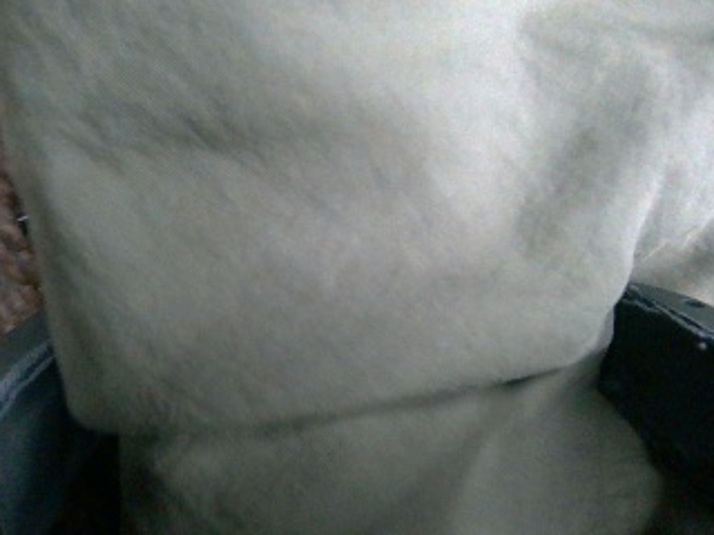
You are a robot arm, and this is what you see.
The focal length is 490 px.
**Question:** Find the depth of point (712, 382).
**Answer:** 7.0 cm

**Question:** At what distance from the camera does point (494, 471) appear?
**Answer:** 7.6 cm

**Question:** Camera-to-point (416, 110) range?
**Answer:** 8.2 cm

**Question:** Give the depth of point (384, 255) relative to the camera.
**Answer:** 7.6 cm

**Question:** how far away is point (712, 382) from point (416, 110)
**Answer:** 5.9 cm

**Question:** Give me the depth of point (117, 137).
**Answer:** 7.4 cm

